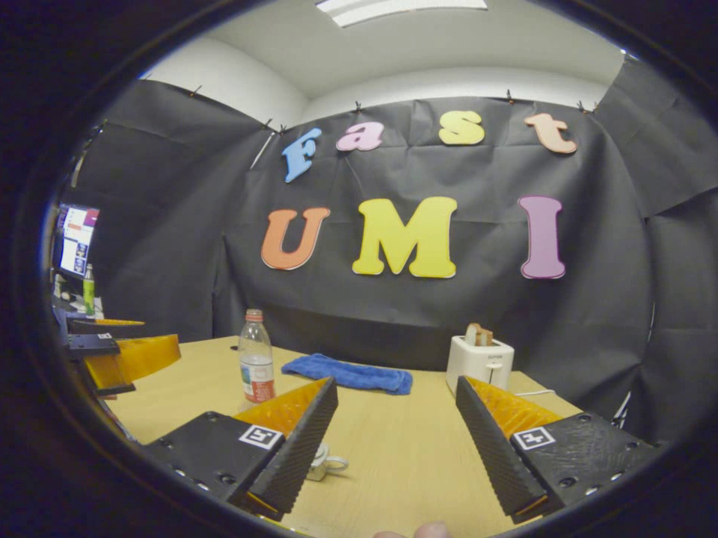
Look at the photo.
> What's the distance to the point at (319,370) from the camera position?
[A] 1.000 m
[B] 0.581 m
[B] 0.581 m
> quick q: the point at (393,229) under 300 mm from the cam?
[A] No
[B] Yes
[A] No
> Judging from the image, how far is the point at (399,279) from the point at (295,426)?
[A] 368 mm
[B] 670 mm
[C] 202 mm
[B] 670 mm
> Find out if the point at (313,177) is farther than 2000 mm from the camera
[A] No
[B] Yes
[A] No
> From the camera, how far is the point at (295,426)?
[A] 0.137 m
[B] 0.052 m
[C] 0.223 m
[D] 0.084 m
[D] 0.084 m
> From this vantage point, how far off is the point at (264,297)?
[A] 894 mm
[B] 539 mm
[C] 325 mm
[A] 894 mm
